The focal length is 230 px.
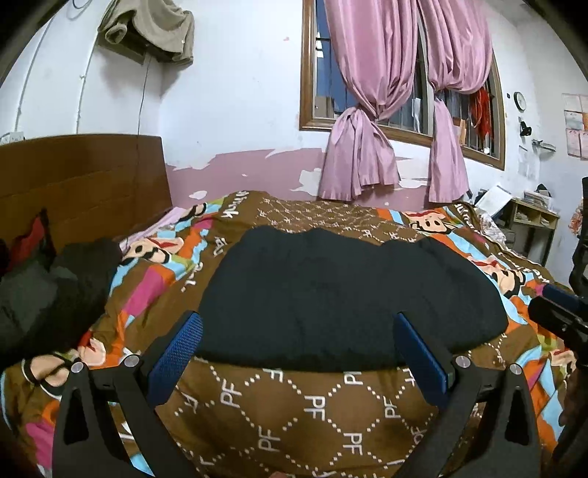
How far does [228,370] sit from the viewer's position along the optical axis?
24.7cm

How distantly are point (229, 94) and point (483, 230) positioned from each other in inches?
68.50

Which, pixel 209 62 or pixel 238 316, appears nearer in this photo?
pixel 238 316

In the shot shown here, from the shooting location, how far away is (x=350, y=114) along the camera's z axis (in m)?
1.130

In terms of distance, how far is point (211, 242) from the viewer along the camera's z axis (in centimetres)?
75.7

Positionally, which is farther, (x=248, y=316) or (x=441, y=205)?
(x=441, y=205)

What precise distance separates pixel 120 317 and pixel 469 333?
65.1 centimetres

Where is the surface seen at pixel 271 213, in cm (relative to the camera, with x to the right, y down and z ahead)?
(-10.3, -14.3, 94.0)

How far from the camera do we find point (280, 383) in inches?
9.51

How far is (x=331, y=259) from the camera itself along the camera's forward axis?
0.332 metres

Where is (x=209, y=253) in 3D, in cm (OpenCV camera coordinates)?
(-28.1, 2.3, 69.3)

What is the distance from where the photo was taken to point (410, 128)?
1.225 meters

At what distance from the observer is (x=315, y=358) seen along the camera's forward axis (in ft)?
0.777

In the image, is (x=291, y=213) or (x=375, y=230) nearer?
(x=375, y=230)

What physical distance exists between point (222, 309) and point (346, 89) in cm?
140.0

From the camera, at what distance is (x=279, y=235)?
40.4 centimetres

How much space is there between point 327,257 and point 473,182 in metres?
1.664

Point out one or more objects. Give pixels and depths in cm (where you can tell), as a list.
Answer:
- bed [304, 404]: 22.3 cm
- wall clock [519, 101]
- black garment [342, 294]: 27.9 cm
